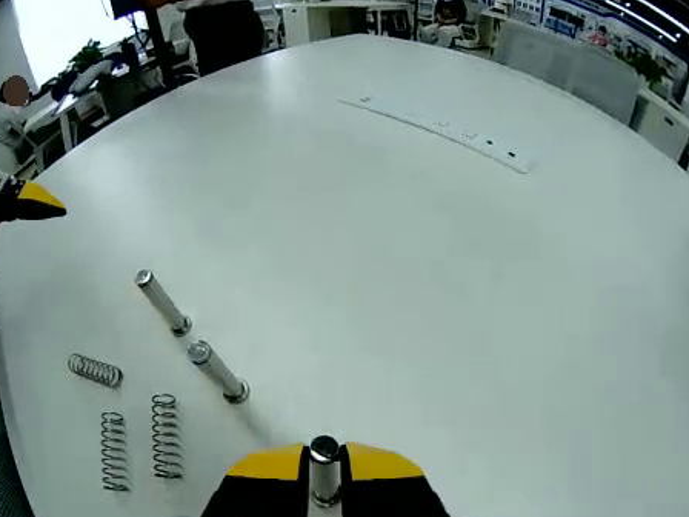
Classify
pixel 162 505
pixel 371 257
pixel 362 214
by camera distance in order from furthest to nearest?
pixel 362 214
pixel 371 257
pixel 162 505

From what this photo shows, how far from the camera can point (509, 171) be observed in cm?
33.4

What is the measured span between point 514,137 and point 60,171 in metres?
0.779

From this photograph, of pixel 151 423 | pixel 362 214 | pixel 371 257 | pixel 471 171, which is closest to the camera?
pixel 151 423

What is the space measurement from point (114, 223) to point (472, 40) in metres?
4.820

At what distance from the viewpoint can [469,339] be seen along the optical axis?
0.199m

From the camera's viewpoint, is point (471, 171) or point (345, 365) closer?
point (345, 365)

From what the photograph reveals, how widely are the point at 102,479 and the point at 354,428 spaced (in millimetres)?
173

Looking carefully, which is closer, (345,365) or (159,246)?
(345,365)

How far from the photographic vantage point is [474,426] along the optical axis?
0.160m

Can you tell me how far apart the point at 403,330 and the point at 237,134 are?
1.138ft

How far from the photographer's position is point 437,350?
19.5cm

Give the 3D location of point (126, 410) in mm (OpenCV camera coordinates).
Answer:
(-146, 98, 164)

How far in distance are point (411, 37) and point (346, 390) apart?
13.954 feet

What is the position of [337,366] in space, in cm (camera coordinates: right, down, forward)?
(-0.4, 6.6, 18.9)

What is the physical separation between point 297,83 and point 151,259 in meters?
0.441

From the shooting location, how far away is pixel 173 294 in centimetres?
22.8

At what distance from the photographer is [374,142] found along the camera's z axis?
0.370 metres

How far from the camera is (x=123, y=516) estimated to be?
0.114 metres

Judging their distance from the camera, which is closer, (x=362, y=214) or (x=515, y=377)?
(x=515, y=377)

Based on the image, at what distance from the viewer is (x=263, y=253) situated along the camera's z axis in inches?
9.98

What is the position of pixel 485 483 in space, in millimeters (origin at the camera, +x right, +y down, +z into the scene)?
(81, 122, 136)

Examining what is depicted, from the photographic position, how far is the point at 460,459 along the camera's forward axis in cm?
14.7
